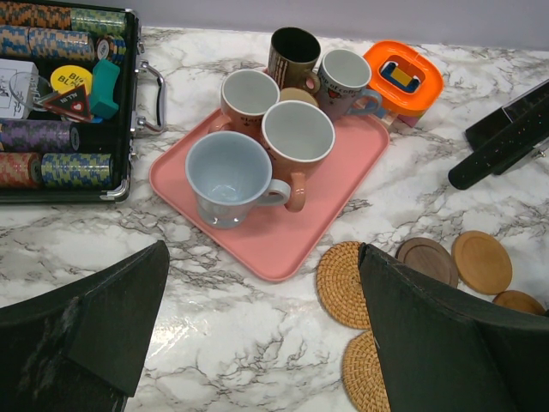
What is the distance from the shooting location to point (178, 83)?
1.602 feet

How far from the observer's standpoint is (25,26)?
433 mm

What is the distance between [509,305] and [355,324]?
0.221 metres

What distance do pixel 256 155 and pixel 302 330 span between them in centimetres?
20.2

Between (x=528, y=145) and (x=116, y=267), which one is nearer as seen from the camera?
(x=116, y=267)

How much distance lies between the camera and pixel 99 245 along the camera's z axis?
0.375m

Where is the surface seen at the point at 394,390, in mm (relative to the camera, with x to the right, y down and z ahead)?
(38, 58, 108)

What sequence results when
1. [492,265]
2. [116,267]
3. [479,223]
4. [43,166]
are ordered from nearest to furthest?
[116,267], [43,166], [492,265], [479,223]

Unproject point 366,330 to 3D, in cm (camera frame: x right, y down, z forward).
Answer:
(10.6, 14.1, 39.4)

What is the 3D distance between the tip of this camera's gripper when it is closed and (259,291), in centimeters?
25.2

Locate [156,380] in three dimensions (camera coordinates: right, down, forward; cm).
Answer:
(-12.0, 17.0, 33.3)

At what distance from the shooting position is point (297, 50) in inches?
18.48

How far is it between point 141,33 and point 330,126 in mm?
323

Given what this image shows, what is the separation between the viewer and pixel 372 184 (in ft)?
1.584

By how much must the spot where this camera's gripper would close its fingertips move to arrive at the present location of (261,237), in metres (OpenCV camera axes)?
(-0.013, 0.015, 0.265)

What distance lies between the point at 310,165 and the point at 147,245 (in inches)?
8.16

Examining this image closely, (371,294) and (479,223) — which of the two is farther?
(479,223)

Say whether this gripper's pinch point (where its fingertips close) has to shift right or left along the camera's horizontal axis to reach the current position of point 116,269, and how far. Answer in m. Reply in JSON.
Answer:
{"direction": "left", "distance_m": 0.047}

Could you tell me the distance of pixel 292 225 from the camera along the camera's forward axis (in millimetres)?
428

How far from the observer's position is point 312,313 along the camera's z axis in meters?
0.391

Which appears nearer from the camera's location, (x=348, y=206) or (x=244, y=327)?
(x=244, y=327)

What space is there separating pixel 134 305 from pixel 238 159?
274mm

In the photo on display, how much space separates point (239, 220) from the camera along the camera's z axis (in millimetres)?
400

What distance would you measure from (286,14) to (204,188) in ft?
1.160

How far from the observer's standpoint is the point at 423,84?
505 mm

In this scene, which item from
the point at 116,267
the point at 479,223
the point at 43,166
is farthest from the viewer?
the point at 479,223

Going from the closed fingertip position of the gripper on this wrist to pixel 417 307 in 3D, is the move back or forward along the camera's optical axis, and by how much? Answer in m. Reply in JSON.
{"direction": "back", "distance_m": 0.060}
